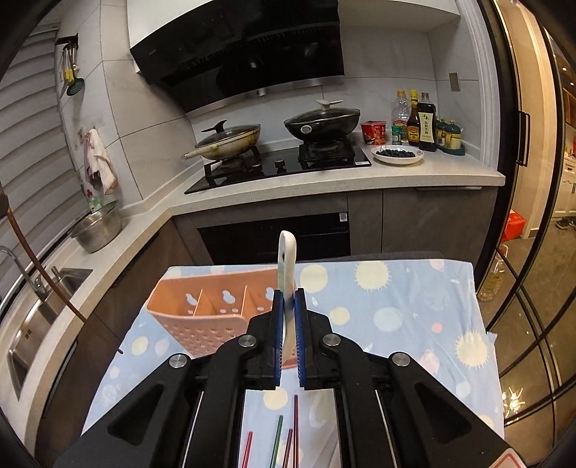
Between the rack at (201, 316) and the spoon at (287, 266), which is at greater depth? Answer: The rack
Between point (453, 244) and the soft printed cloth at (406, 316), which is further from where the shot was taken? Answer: Point (453, 244)
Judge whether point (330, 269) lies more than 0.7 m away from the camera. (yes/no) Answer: No
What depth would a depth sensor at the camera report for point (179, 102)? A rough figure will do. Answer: Approximately 0.94 m
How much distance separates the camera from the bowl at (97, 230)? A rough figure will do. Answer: Approximately 0.61 m
